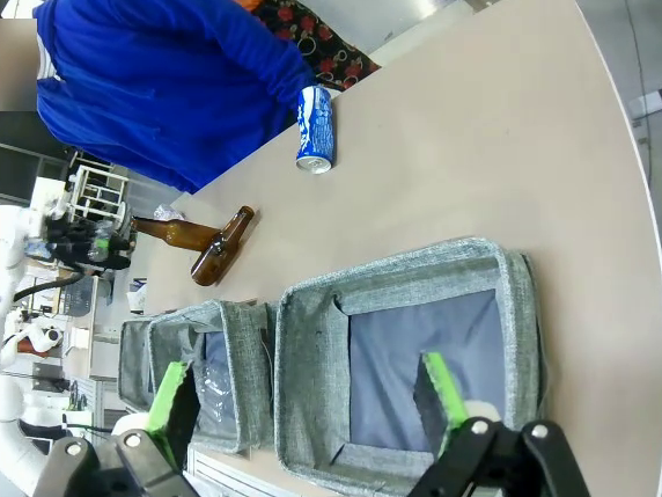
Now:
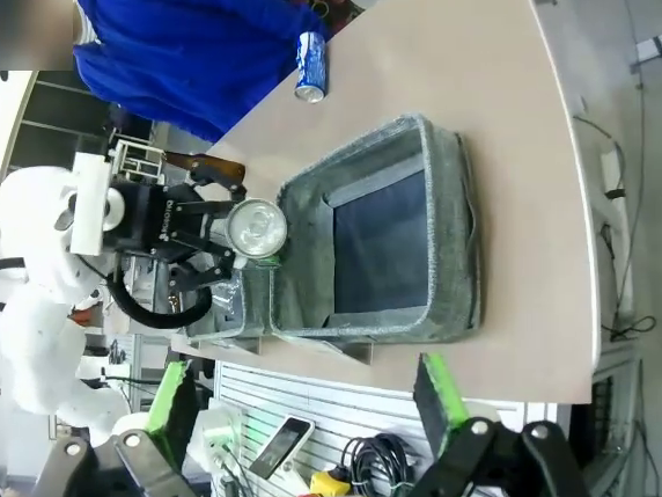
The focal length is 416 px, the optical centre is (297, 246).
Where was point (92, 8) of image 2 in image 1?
[51, 38]
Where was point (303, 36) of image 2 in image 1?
[307, 91]
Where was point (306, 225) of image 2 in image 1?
[313, 333]
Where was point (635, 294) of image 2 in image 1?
hidden
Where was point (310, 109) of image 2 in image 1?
[313, 181]
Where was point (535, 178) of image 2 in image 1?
[618, 324]
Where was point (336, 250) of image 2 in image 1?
[351, 368]
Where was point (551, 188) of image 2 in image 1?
[636, 338]
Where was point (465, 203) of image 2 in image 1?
[539, 357]
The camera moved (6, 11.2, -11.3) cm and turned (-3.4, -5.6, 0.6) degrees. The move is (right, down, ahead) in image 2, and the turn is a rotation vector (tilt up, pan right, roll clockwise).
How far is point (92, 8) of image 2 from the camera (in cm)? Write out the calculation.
In image 1: (51, 38)
Lens distortion: too large to triangulate
Estimated depth ≈ 75.2 cm
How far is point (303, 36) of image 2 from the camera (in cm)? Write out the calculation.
In image 1: (307, 91)
Lens distortion: too large to triangulate
Estimated depth ≈ 69.5 cm
